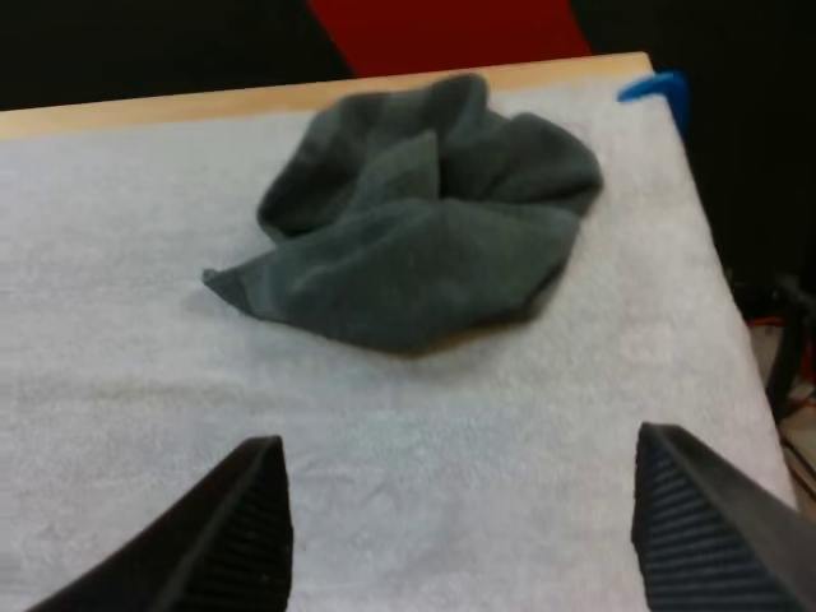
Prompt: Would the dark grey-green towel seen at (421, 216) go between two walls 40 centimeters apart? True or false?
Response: true

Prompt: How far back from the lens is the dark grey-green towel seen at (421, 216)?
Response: around 474 millimeters

